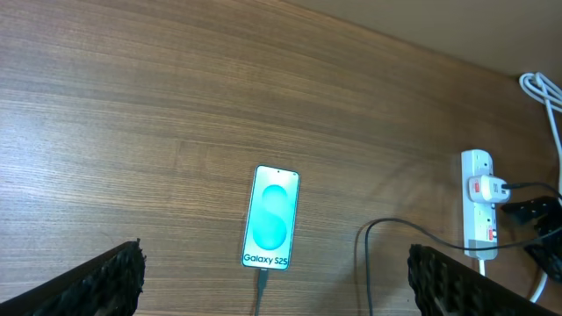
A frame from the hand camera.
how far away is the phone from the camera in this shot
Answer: 42 cm
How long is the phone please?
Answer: 14 cm
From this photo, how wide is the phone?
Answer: 7 cm
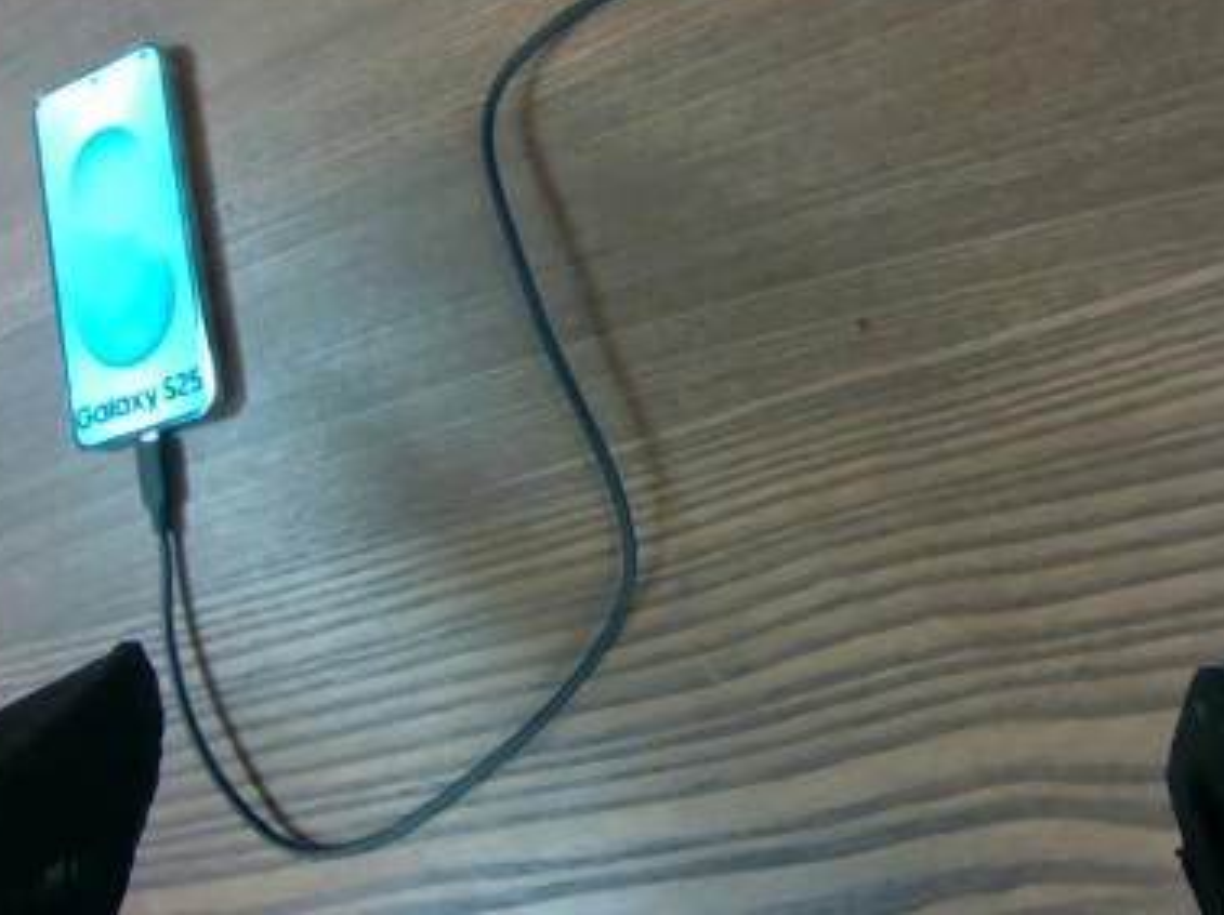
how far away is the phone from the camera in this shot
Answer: 40 cm
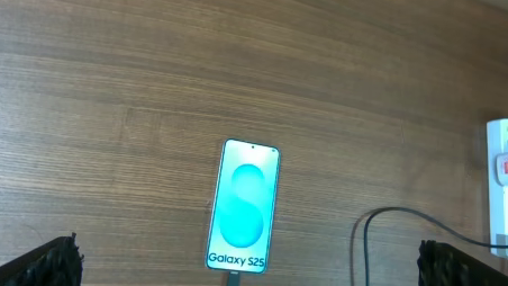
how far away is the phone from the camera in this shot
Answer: 42 cm
